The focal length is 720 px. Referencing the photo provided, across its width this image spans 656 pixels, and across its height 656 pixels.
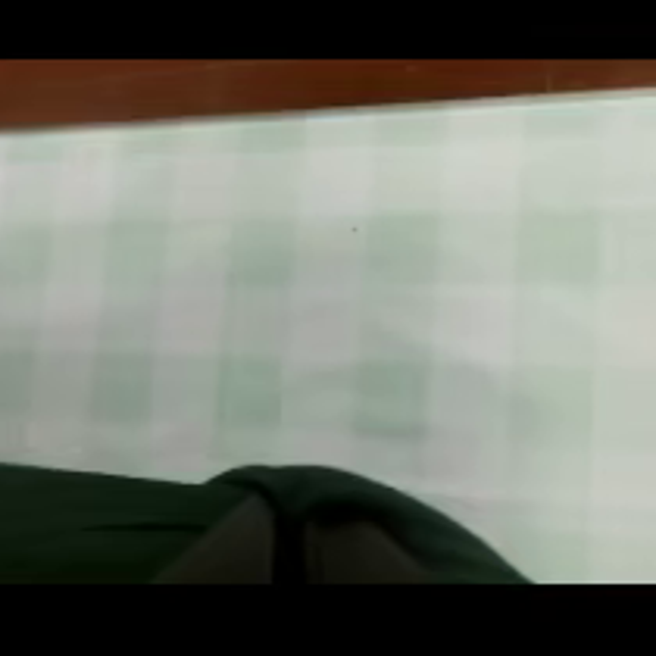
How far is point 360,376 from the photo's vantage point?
38.4 centimetres

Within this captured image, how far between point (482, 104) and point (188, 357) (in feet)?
0.70

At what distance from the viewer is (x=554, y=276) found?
37.3 cm

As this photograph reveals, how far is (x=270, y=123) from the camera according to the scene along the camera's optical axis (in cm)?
42.5

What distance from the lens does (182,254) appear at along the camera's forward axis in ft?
1.38

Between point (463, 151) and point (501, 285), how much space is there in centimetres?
7.7

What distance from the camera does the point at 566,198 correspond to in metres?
0.38

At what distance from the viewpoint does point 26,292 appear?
1.433 feet

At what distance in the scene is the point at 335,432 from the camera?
0.38 metres

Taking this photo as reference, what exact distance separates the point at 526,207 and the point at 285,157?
0.14m

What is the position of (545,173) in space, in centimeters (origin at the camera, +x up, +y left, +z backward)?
(8.0, -11.2, -38.4)

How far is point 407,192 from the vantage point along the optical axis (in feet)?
1.31

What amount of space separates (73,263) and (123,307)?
1.82 inches

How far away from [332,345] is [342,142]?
0.12 m

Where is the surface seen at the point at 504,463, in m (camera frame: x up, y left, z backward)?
(-0.068, -0.088, -0.360)

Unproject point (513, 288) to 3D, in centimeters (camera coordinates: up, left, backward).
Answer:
(2.0, -9.5, -37.6)

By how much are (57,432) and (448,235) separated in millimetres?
251

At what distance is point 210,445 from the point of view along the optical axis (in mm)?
393
